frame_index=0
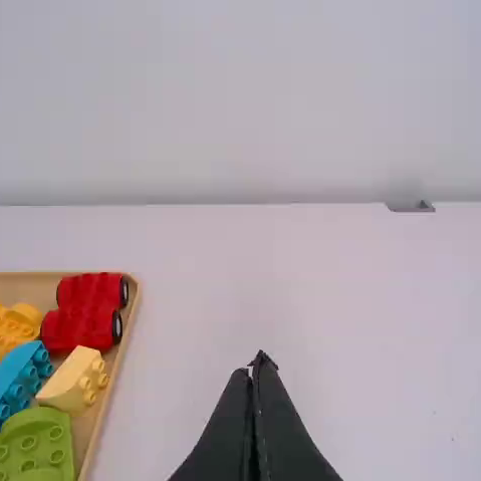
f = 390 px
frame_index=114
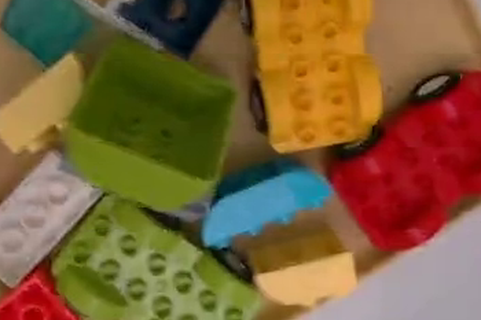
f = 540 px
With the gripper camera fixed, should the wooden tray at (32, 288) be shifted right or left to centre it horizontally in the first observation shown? Right.
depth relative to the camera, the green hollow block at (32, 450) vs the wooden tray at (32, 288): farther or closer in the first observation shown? Closer.
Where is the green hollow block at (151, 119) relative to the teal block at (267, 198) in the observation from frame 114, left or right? Left.
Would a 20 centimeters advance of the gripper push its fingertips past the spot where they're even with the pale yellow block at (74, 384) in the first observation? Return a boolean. True
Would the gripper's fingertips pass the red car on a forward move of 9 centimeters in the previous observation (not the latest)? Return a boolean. False
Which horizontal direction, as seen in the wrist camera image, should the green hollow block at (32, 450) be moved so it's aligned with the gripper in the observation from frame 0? Right.
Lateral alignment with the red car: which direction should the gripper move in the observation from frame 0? Left.
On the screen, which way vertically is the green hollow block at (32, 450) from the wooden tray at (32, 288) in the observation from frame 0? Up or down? Down.
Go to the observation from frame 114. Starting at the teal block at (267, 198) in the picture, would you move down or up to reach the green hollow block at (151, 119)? Up.
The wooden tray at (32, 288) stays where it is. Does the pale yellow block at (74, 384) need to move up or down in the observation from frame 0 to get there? Up.
